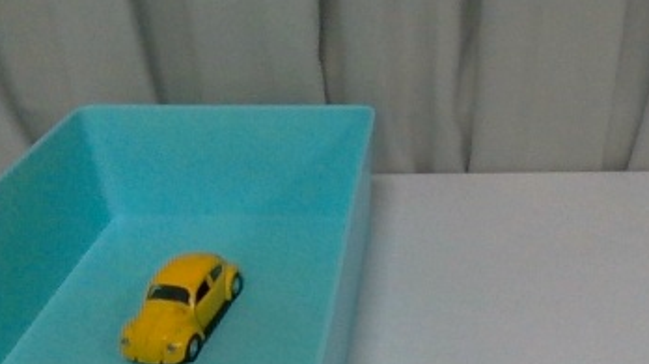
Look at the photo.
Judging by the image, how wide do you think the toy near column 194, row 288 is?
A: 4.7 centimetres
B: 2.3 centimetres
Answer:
A
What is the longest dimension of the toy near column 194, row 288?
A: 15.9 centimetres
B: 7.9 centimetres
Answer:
B
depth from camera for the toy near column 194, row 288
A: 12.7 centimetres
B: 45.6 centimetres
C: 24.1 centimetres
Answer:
B
